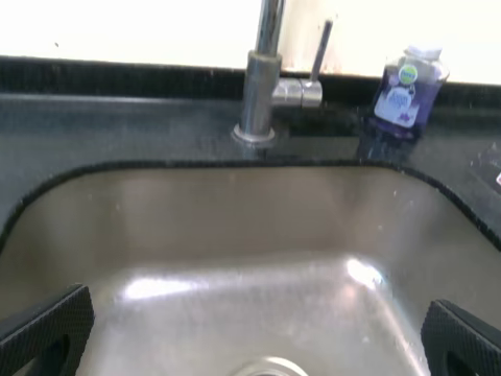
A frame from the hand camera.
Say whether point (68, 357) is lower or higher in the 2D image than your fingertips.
lower
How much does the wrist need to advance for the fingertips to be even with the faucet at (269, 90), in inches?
12.0
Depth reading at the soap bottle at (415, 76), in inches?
17.3
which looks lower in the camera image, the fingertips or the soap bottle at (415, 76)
the fingertips
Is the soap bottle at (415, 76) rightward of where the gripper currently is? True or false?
true
